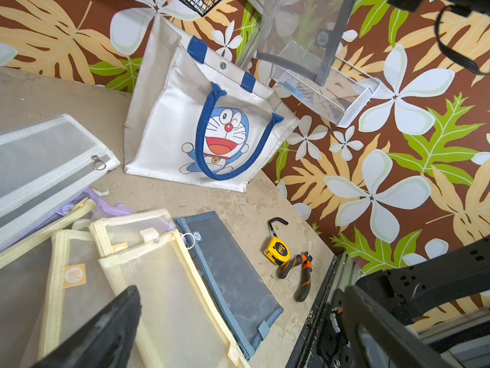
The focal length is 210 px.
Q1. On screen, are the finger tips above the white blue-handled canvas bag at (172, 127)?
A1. no

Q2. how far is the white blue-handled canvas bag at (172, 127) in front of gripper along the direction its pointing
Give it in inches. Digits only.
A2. 11.9

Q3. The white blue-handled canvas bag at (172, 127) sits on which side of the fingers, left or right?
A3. left

